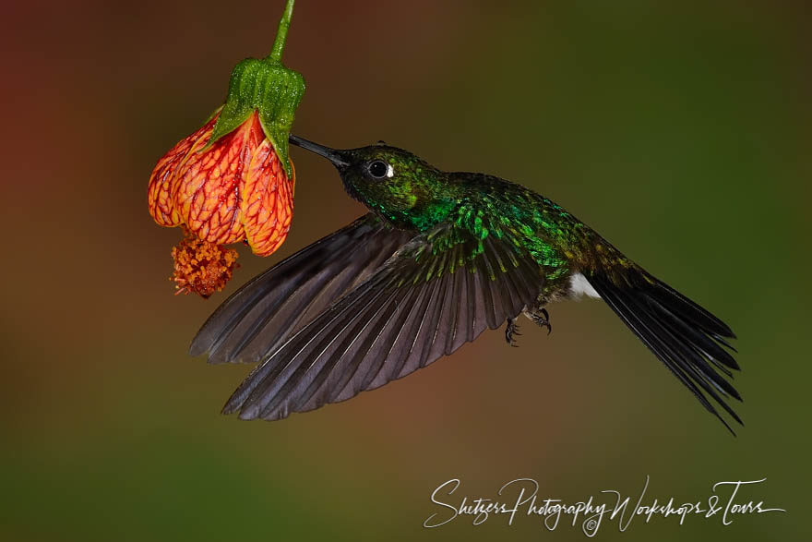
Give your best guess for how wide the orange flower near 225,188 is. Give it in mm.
27 mm.
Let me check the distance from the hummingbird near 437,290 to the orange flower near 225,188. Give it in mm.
47 mm.
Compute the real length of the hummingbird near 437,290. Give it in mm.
103 mm.
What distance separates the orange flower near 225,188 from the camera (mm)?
265 mm.
